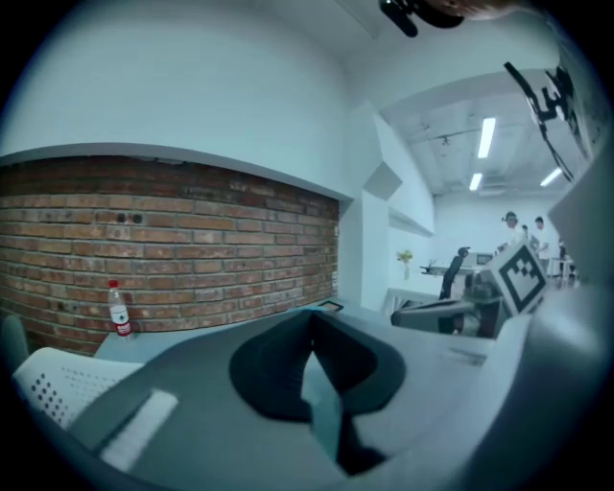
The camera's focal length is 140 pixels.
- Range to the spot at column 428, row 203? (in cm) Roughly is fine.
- Depth: 297 cm.
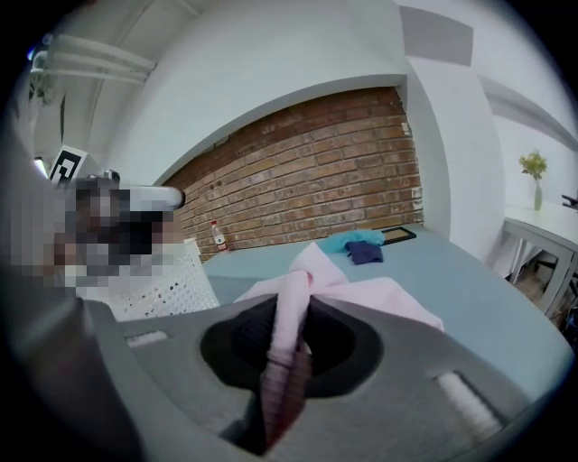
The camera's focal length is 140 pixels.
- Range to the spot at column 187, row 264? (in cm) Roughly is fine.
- Depth: 27 cm.
